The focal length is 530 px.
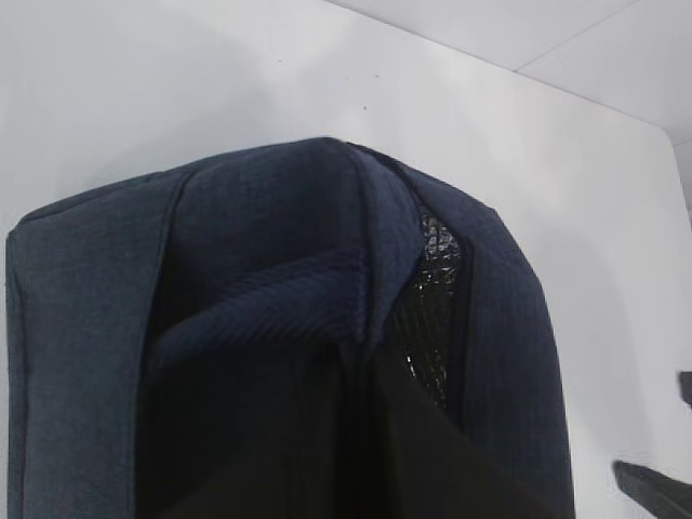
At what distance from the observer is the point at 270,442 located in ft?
0.26

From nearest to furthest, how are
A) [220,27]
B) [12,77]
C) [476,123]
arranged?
[12,77] < [220,27] < [476,123]

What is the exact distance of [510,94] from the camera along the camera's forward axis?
551mm

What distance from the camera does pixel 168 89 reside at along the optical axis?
33.4 centimetres

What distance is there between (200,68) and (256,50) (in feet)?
0.16

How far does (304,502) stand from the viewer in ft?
0.21

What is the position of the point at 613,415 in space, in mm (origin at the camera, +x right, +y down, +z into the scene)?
(257, 167, 516)

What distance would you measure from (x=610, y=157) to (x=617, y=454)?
331mm

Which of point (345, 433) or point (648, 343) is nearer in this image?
point (345, 433)

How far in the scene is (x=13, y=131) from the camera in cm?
27.9

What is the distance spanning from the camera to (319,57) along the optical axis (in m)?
0.41

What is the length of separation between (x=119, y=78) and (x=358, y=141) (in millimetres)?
174

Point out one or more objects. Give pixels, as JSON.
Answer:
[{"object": "bag", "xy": [260, 216]}]

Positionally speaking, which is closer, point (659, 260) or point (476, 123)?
point (476, 123)

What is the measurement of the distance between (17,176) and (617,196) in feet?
1.95

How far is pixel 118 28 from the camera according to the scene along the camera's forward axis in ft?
1.07

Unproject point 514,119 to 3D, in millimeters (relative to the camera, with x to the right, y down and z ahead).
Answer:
(171, -125, 543)

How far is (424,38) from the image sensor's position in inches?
19.24
